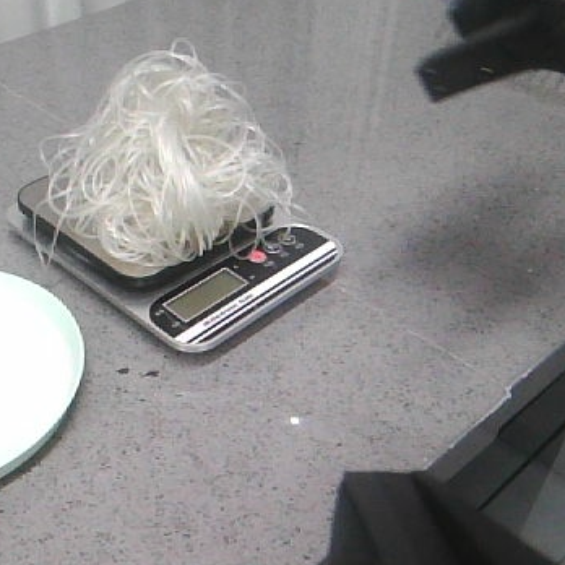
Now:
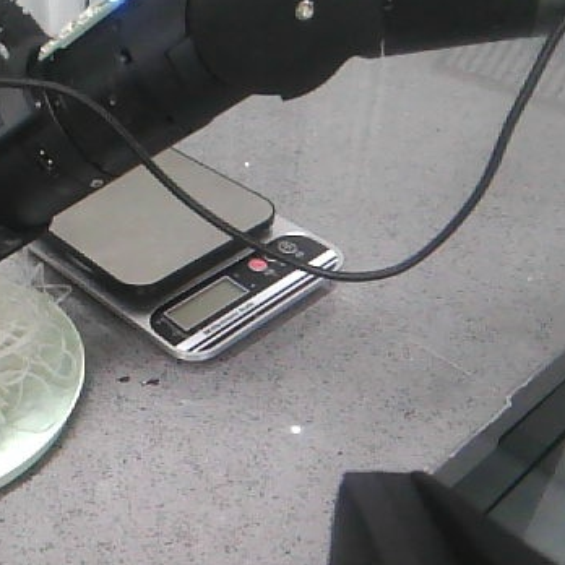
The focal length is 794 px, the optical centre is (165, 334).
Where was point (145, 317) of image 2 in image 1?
[144, 309]
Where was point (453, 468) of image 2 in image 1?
[452, 459]
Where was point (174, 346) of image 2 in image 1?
[173, 338]
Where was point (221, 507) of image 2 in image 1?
[220, 498]
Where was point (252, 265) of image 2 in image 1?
[252, 257]
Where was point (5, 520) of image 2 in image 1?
[4, 511]
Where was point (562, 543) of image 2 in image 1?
[560, 535]
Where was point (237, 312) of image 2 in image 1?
[237, 303]
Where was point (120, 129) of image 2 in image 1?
moved
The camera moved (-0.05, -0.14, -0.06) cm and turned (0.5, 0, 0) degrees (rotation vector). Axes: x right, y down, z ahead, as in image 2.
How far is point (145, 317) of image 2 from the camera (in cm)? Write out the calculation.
In image 1: (144, 309)
Lens distortion: small
Without the rotation = (144, 309) rotated by (-0.5, 0, 0) degrees = (144, 316)
Disparity in x = 144 - 145 = -1 px, too small to triangulate
Depth by eye ≈ 48.0 cm
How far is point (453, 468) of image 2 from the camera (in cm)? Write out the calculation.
In image 1: (452, 459)
Lens distortion: small
Without the rotation = (452, 459) rotated by (-0.5, 0, 0) degrees = (452, 466)
Disparity in y = 466 - 468 = -2 px, too small to triangulate
Depth by eye ≈ 42.8 cm
